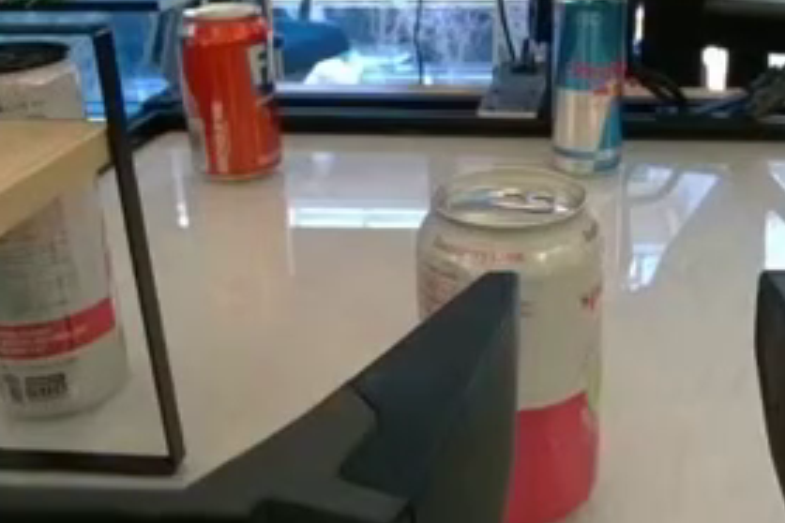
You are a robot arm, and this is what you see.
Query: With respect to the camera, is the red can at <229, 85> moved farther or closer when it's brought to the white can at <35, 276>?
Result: Closer.
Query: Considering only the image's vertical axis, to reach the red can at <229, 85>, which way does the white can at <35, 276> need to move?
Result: Up.
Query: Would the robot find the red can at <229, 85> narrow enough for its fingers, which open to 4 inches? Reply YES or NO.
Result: YES.
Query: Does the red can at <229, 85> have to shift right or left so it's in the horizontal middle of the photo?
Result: Right.
